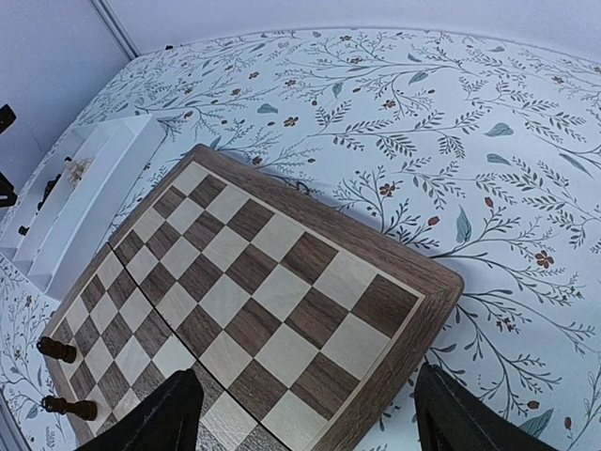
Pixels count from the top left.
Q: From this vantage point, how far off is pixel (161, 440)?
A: 6 cm
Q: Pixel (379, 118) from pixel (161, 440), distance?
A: 31 cm
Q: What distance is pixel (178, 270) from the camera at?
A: 24 cm
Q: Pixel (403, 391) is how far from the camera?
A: 17 cm
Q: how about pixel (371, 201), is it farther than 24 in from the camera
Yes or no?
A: no
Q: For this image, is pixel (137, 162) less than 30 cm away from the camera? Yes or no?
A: no
